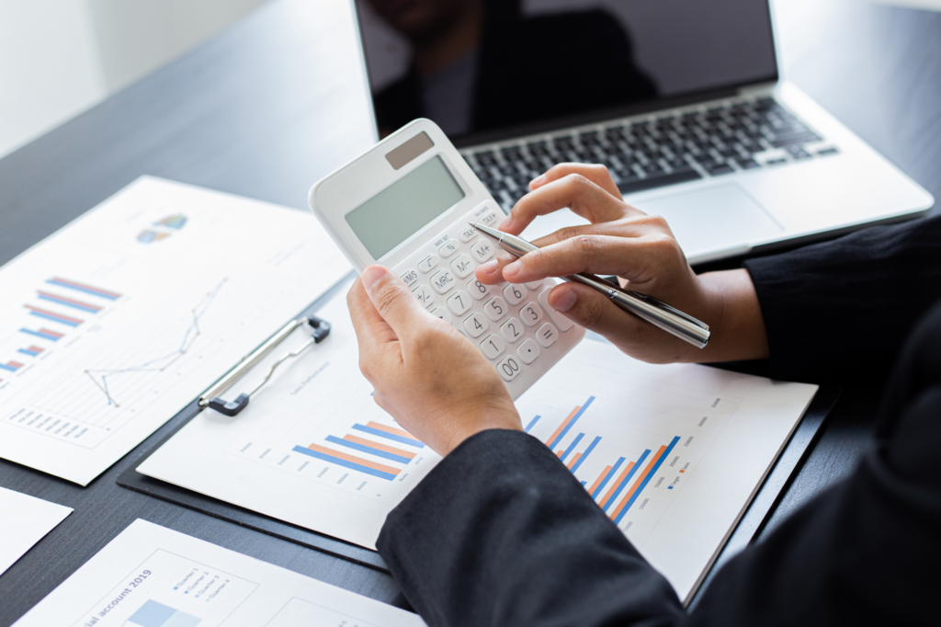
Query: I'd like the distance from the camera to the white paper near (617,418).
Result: I'd estimate 53.4 centimetres.
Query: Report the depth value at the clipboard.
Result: It's roughly 47.8 centimetres from the lens.
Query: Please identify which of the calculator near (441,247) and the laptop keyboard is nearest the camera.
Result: That would be the calculator.
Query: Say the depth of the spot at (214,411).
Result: I'd say 56.0 centimetres.
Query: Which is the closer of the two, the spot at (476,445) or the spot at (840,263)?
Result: The spot at (476,445) is nearer the lens.
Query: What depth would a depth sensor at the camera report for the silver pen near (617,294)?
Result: I'd say 52.1 centimetres.
